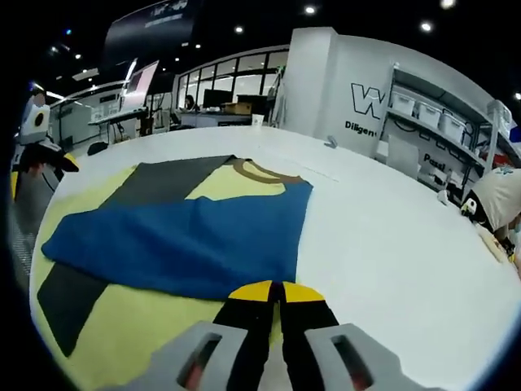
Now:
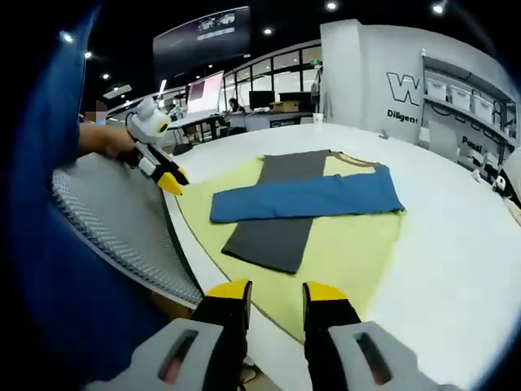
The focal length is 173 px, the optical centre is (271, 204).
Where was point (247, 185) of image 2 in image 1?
[91, 208]
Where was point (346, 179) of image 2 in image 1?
[215, 207]
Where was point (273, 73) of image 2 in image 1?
[238, 75]
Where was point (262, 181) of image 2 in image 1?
[109, 203]
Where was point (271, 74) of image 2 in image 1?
[235, 75]
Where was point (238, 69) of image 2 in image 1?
[203, 66]
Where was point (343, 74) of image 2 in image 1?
[305, 81]
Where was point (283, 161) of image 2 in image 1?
[154, 172]
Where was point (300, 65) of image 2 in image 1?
[265, 69]
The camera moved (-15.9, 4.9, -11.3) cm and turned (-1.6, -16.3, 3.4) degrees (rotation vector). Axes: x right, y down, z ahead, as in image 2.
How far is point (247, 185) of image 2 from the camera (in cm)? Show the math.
Match in image 1: (91, 208)
Lens distortion: too large to triangulate
Estimated depth: about 32.3 cm
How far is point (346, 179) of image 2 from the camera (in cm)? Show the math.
Match in image 1: (215, 207)
Lens distortion: too large to triangulate
Estimated depth: about 31.6 cm
